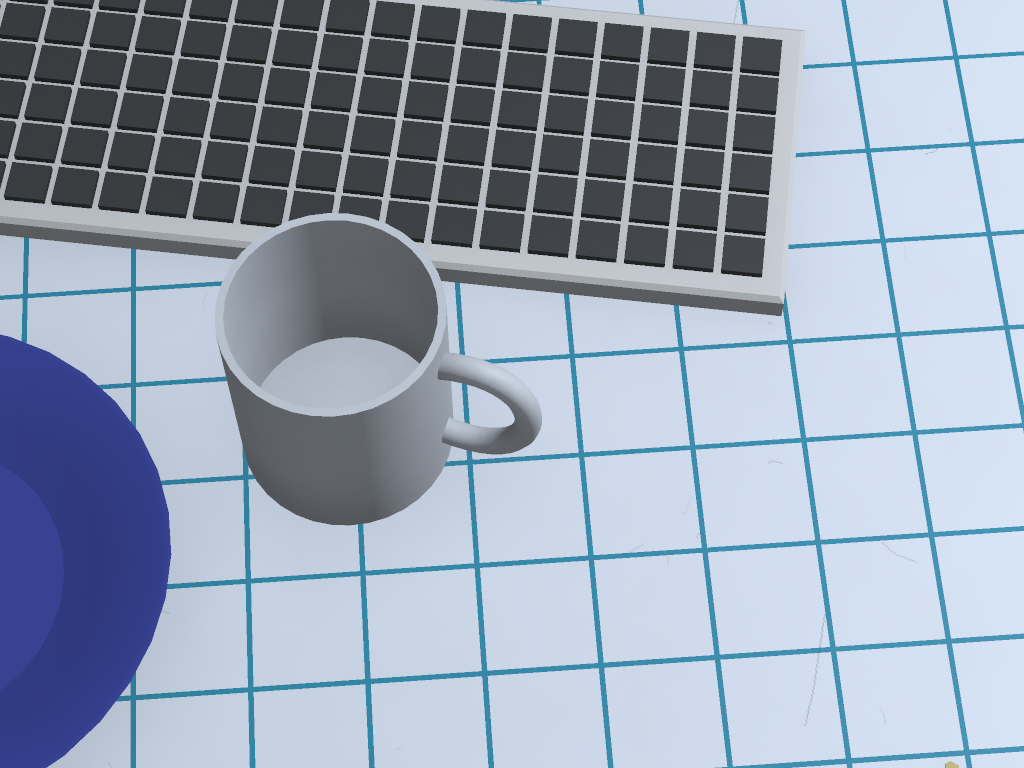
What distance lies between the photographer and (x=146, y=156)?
0.961 m

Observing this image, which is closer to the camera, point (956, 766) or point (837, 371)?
point (956, 766)

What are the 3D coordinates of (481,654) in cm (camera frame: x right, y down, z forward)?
(-1.1, 9.9, 88.2)

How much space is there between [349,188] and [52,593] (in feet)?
0.650

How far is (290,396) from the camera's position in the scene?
3.039 feet

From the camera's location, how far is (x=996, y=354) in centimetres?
93.8

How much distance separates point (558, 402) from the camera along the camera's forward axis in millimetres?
929

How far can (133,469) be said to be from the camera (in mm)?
894

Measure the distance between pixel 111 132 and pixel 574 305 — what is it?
200mm

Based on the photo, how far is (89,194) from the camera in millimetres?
953

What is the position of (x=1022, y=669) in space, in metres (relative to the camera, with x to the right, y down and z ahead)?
(0.187, 0.104, 0.879)

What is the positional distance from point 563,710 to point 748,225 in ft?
0.684

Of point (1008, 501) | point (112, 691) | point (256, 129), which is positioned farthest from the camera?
point (256, 129)

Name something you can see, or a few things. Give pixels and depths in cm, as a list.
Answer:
- mug [348, 347]: 93.6 cm

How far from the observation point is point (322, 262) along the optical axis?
2.903ft

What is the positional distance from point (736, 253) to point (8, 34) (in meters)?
0.313

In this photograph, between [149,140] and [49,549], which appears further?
[149,140]

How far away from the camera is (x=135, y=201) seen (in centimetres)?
95.2
